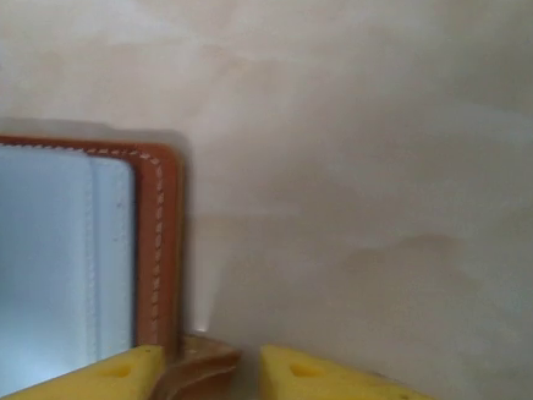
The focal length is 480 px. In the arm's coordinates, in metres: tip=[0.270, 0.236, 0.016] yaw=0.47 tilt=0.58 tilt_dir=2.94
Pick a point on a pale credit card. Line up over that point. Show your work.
Pale credit card: pixel (26, 256)
Spot straight below the gripper: (212, 369)
Gap right in the image ≈ -0.045 m
Gap up in the image ≈ 0.018 m
Image right, in the arm's axes = (cos(yaw), sin(yaw)) = (cos(0.47), sin(0.47)) = (0.892, 0.453)
Image up, in the arm's axes = (-sin(yaw), cos(yaw)) = (-0.453, 0.892)
Move = gap right × image right + gap up × image up = -0.045 × (0.892, 0.453) + 0.018 × (-0.453, 0.892) = (-0.048, -0.004) m
New position = tip + move = (0.270, 0.236) + (-0.048, -0.004) = (0.222, 0.232) m
Length of the move = √((-0.048)² + (-0.004)²) = 0.048 m
Lined up to begin with (within 0.02 m)? 0.048 ≥ 0.02, so no
